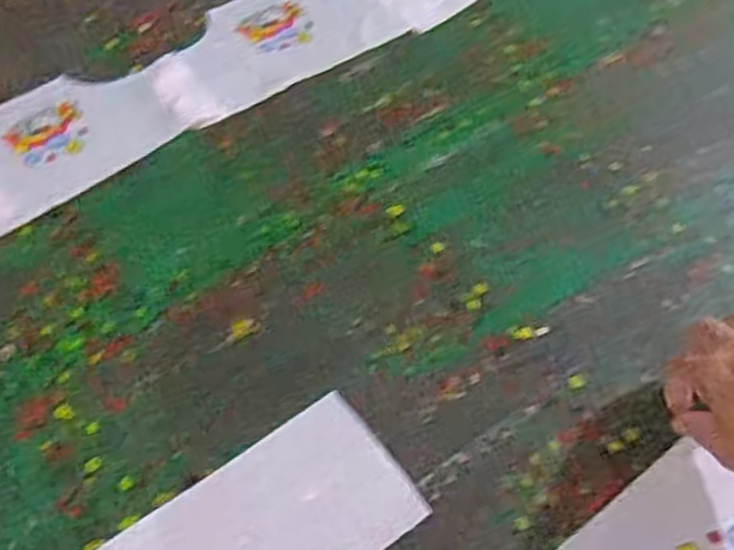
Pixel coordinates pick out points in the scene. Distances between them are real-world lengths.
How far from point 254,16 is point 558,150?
1.217 ft

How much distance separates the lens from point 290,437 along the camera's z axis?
1.964 feet

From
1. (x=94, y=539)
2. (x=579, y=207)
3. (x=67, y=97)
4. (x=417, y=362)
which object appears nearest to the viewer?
(x=94, y=539)

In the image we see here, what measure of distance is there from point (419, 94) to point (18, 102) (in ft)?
1.358

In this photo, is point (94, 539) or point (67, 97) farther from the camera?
point (67, 97)

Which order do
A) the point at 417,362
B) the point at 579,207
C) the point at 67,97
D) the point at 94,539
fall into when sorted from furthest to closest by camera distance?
the point at 67,97 → the point at 579,207 → the point at 417,362 → the point at 94,539

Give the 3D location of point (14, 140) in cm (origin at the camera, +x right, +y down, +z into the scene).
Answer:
(-35.2, -13.4, 79.6)

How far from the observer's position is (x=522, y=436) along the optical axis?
61.0 cm

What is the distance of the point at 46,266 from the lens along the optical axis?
712 millimetres

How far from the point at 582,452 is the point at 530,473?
4.4 centimetres

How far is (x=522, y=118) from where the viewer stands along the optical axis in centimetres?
81.2

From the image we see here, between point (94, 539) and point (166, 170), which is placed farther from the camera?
point (166, 170)

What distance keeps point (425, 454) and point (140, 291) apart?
0.285 m

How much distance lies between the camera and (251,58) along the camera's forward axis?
2.811 feet

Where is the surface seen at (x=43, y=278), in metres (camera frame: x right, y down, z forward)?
(-0.287, 0.003, 0.706)

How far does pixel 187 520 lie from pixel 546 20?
26.17 inches

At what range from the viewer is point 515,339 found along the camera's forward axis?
0.660 meters

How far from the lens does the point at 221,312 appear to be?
679 mm

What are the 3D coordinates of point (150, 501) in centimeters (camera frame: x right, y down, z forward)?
(-15.9, 16.6, 58.2)

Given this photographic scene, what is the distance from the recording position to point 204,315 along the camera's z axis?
0.677 m

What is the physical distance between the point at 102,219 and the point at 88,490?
26.1 centimetres

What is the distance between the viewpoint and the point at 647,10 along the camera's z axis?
3.013 feet
